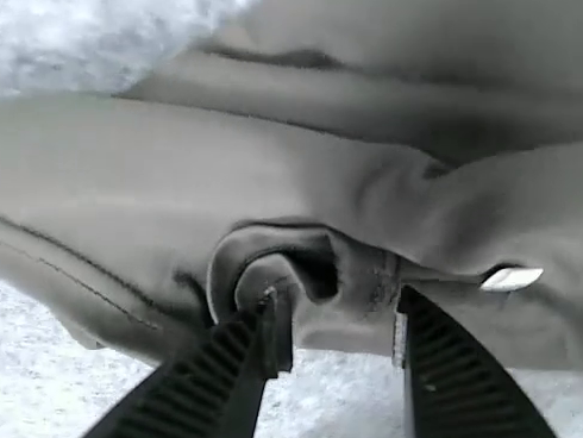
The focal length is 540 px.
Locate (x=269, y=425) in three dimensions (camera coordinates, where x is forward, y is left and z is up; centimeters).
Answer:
(24.9, 1.0, -9.5)

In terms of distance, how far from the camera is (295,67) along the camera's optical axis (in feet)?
0.461

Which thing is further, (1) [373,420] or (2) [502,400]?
(1) [373,420]

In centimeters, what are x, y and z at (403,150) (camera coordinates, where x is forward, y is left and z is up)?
(15.0, -3.1, 1.9)

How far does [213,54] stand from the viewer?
0.139 metres

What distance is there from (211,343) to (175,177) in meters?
0.048

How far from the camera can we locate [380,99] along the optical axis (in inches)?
5.65

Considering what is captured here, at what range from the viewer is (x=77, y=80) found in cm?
13.8

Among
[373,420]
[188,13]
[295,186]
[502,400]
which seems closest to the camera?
[502,400]

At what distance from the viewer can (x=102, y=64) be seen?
134mm

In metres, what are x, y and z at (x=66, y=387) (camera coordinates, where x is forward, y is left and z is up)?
(0.229, 0.094, -0.070)

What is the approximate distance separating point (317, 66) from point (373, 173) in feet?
0.109

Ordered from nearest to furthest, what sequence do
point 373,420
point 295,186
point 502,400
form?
point 502,400
point 295,186
point 373,420

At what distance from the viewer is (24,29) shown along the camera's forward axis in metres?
0.129

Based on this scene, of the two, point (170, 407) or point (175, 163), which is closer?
point (170, 407)

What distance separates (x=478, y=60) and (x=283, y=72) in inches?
1.96

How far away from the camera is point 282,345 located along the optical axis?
0.140 metres

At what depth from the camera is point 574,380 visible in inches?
8.82

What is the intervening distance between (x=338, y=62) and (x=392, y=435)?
7.34 inches

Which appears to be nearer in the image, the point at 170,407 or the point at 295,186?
the point at 170,407

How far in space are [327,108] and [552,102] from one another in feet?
0.198

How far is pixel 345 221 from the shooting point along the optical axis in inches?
6.23

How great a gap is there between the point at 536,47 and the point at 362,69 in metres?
0.044
